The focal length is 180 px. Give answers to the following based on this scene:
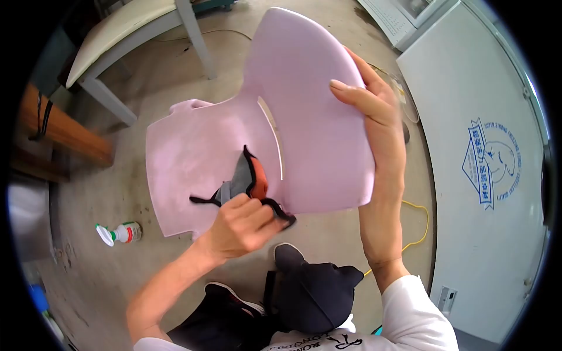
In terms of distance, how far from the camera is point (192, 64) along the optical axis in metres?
0.60

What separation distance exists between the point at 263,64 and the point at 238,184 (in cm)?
24.2

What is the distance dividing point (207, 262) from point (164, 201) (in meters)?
0.17

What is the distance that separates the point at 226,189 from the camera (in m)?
0.32

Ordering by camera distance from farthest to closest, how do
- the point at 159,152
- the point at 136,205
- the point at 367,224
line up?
the point at 136,205 → the point at 159,152 → the point at 367,224

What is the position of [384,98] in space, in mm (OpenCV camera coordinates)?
(95, -78, 130)

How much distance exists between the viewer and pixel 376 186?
0.16m

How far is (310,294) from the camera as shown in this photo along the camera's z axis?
0.649ft

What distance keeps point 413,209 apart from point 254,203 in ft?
2.89

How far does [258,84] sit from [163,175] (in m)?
0.27

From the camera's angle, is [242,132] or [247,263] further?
[247,263]

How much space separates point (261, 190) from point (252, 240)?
119 mm

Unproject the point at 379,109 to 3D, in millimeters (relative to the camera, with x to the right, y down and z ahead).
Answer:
(76, -58, 115)

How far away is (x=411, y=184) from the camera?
2.518ft

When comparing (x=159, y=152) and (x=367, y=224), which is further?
(x=159, y=152)

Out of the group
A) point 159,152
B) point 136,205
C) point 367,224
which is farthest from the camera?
point 136,205

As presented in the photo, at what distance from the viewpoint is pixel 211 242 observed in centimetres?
25.5

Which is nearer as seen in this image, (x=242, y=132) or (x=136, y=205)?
(x=242, y=132)

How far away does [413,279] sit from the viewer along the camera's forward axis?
0.19 meters

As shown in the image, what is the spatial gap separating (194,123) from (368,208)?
36.6cm

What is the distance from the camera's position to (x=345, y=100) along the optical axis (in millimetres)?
132

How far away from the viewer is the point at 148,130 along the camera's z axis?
0.32 meters

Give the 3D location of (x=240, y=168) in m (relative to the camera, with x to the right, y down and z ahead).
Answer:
(-0.075, -0.031, 0.336)
